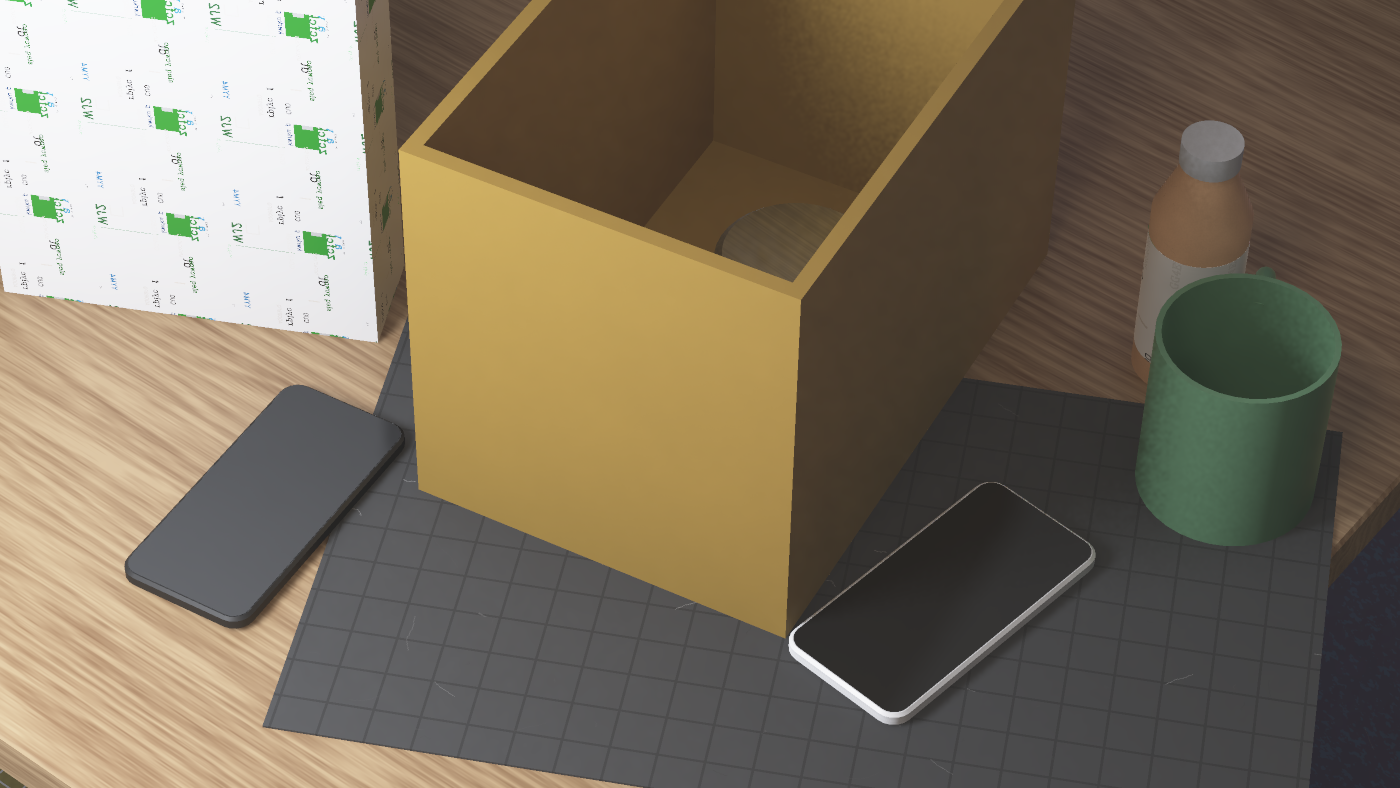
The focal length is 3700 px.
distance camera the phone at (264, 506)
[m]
1.78
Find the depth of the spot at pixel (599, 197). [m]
1.86
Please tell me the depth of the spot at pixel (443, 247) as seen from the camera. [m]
1.67
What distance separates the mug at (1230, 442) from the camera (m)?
1.73
